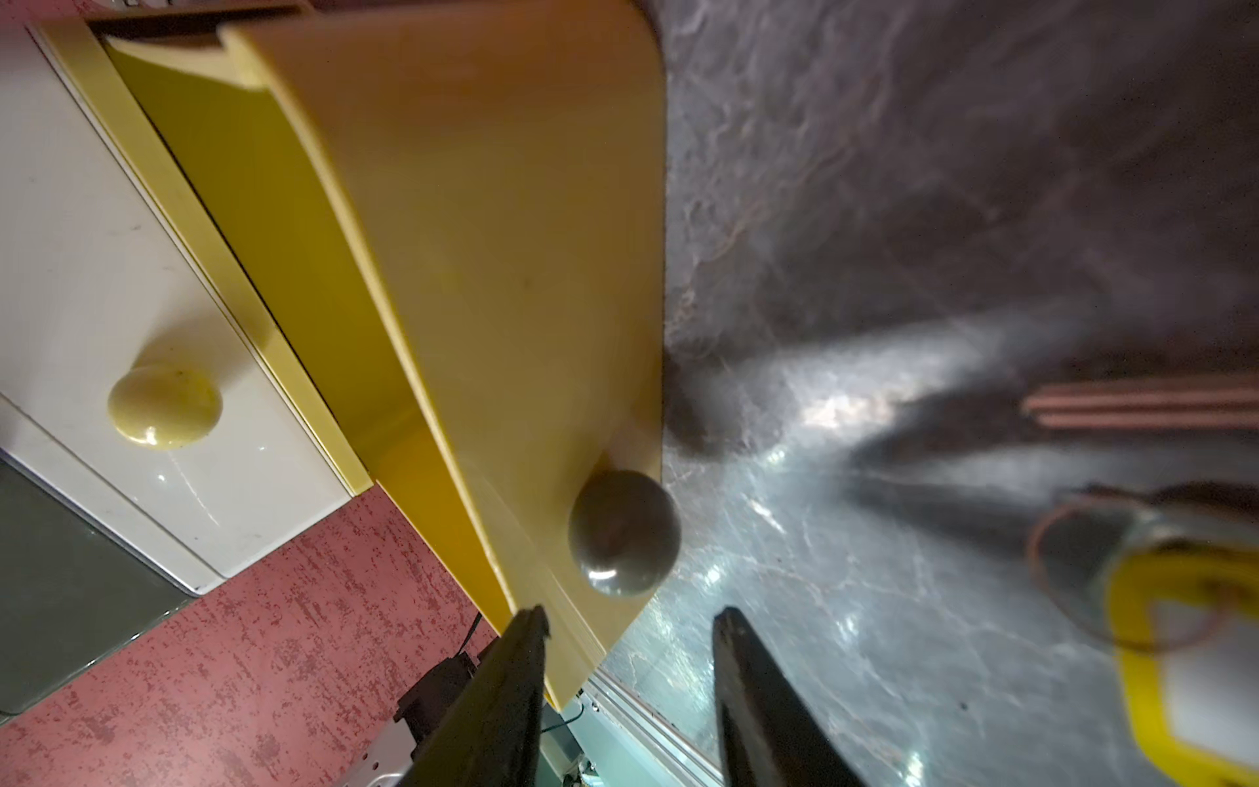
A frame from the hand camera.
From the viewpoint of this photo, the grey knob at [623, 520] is 10 cm away.
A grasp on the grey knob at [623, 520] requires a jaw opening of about 3 cm.
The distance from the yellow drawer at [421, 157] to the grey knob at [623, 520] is 8 cm.
